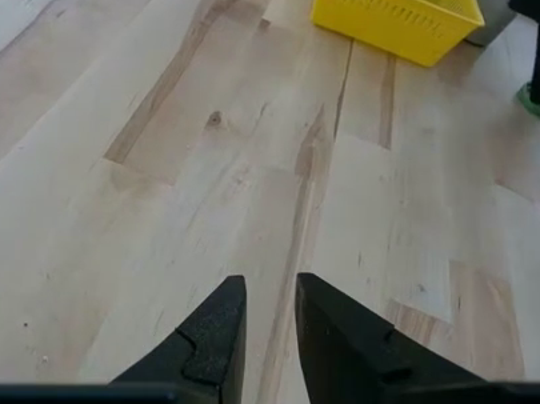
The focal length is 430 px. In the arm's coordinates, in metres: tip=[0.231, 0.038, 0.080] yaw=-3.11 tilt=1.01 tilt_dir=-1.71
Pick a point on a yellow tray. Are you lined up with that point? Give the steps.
Yellow tray: pixel (407, 11)
Where the gripper would land if it went straight down: (200, 392)
Gap right in the picture ≈ 0.162 m
Gap up in the picture ≈ 0.314 m
Picture right, in the arm's axes = (cos(yaw), sin(yaw)) = (cos(-3.11), sin(-3.11)) = (-1.000, -0.032)
Picture up, in the arm's axes = (-sin(yaw), cos(yaw)) = (0.032, -1.000)
Move = gap right × picture right + gap up × picture up = 0.162 × (-1.000, -0.032) + 0.314 × (0.032, -1.000) = (-0.152, -0.319) m
New position = tip + move = (0.231, 0.038) + (-0.152, -0.319) = (0.079, -0.281) m
Length of the move = √((-0.152)² + (-0.319)²) = 0.353 m
Lined up (within 0.02 m)? 0.353 ≥ 0.02, so no
